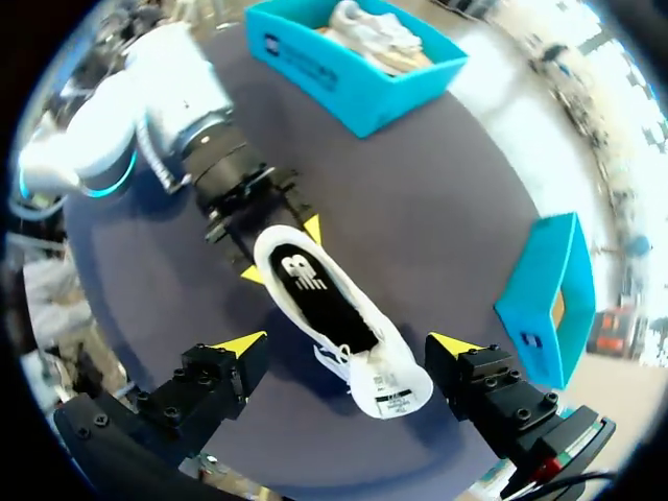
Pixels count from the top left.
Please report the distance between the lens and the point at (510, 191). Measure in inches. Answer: ~16.3 in
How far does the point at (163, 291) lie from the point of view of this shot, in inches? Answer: ~10.0 in
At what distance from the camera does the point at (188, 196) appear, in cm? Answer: ~27.1 cm
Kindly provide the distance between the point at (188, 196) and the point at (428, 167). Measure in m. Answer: ~0.416 m
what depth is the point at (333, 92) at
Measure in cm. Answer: ~27.8 cm
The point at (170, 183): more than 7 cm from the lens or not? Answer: Yes
